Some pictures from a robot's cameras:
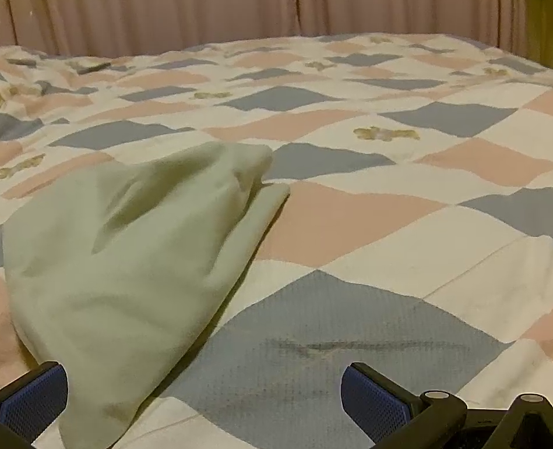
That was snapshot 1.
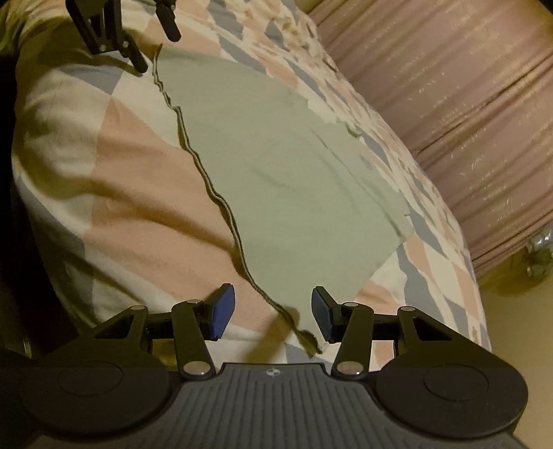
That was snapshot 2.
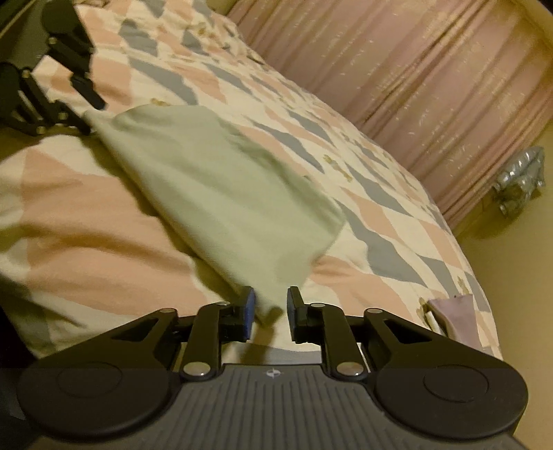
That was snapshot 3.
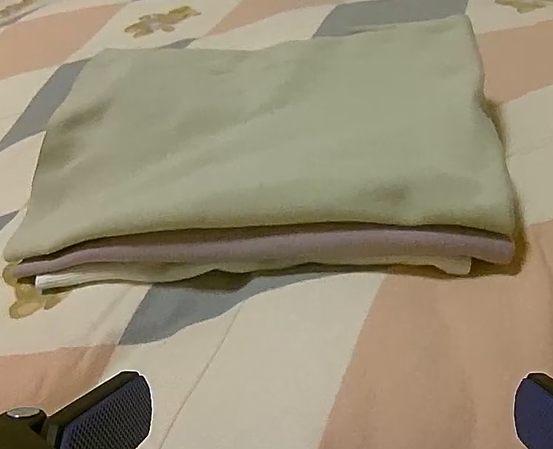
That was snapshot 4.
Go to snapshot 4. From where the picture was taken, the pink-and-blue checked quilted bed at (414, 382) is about 222 mm away.
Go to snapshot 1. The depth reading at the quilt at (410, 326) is 222 mm.
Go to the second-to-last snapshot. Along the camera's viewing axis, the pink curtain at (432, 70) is 1376 mm out.
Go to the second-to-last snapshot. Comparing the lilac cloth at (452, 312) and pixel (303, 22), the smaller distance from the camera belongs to the lilac cloth at (452, 312).
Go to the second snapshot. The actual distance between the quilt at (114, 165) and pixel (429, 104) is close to 2041 mm.
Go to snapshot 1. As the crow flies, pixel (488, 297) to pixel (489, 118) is 431 mm.
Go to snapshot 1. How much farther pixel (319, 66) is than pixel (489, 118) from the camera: 405 mm.
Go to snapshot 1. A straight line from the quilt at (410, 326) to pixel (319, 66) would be 871 mm long.
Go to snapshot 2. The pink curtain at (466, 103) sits 1330 mm from the camera.
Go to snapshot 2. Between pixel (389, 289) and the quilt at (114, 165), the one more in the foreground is the quilt at (114, 165).
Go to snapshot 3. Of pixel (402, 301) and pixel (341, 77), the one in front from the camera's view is pixel (402, 301).
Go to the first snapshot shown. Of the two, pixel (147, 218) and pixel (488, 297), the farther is pixel (147, 218).
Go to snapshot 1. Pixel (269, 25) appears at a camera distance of 1791 mm.
